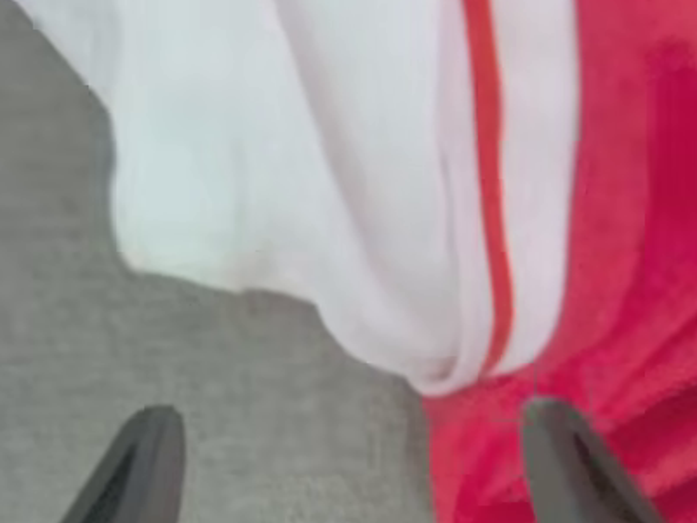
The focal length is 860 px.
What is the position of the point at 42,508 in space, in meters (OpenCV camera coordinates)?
(-0.059, 0.048, 0.163)

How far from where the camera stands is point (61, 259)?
151 mm

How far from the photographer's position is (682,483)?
0.16 metres

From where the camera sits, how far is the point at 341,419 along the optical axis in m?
0.16

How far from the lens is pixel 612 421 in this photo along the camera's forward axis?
0.503 feet

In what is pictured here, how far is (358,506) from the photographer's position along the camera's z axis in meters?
0.16

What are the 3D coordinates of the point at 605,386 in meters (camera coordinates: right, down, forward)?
(0.045, 0.022, 0.146)

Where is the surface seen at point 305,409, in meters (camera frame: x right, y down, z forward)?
(-0.008, 0.028, 0.158)

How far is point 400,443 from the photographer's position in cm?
16.0

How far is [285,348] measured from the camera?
154mm

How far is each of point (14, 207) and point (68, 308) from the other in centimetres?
2.0

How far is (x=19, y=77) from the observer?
144mm

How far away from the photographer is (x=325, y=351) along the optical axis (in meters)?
0.15
